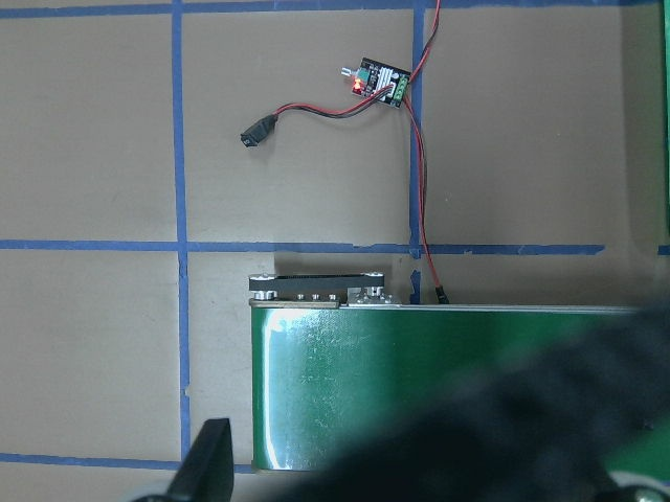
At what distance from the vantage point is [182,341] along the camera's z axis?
1.686 feet

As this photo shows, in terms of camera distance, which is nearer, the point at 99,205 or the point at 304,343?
the point at 304,343

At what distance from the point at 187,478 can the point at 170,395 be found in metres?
0.44

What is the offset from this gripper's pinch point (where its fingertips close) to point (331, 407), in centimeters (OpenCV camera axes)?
(-1.8, 8.1, 27.4)

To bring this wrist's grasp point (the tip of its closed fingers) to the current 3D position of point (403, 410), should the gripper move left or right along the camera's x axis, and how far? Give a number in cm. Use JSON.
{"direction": "right", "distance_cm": 4.6}

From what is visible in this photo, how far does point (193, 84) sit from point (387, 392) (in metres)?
0.36

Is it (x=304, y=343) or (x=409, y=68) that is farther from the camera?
(x=409, y=68)

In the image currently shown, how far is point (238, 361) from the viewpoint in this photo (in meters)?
0.51

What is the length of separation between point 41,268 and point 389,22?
0.44 metres

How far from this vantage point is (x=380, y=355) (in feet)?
1.40

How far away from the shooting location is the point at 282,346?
1.421ft

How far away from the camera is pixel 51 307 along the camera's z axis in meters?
0.52

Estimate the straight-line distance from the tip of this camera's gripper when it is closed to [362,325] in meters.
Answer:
0.27

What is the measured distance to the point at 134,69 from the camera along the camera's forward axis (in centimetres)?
49.5

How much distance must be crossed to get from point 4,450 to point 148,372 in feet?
0.63

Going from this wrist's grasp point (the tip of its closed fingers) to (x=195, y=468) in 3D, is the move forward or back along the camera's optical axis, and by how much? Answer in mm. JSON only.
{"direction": "back", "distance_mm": 43}

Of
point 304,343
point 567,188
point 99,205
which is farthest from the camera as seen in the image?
point 99,205

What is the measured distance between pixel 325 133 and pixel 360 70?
2.70 inches

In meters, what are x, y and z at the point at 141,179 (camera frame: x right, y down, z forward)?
(-0.203, -0.076, 0.503)

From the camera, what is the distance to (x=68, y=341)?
523 millimetres

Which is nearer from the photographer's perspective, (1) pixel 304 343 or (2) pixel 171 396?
(1) pixel 304 343

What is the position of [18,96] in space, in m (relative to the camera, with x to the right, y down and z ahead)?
(-0.334, -0.164, 0.506)

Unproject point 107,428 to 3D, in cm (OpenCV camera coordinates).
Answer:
(-25.1, 19.1, 52.8)

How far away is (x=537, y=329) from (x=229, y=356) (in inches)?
11.96

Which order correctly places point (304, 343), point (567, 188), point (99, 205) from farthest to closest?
point (99, 205) > point (567, 188) > point (304, 343)

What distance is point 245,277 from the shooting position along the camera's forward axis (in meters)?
0.50

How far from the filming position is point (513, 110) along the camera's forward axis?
0.47 metres
